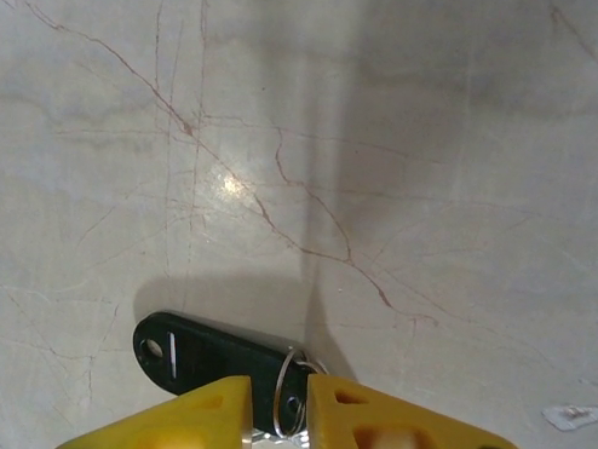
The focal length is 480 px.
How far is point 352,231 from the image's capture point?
89 millimetres

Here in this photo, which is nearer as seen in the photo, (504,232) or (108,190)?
(504,232)

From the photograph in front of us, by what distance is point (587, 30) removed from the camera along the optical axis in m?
0.067

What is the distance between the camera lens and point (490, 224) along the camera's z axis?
8.1cm

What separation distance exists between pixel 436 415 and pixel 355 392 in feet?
0.046

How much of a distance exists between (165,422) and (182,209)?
0.145 ft

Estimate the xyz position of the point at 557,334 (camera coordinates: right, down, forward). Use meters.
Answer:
(0.044, 0.019, 0.084)

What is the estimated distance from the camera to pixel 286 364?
0.100 meters

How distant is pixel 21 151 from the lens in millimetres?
110

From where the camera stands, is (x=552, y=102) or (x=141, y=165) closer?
(x=552, y=102)

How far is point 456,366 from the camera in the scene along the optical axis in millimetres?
92

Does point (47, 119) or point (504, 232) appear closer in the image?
point (504, 232)

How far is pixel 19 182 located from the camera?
0.371ft

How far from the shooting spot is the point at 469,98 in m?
0.075

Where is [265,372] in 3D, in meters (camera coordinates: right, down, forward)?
(-0.007, 0.032, 0.103)

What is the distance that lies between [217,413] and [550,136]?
6.6 cm

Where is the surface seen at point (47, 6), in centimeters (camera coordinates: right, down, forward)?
(-5.1, -4.4, 9.3)

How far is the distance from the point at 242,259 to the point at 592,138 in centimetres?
6.5

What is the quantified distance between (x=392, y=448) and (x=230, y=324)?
4.6 cm

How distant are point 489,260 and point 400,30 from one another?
41mm

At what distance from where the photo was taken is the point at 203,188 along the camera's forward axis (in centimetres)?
9.6
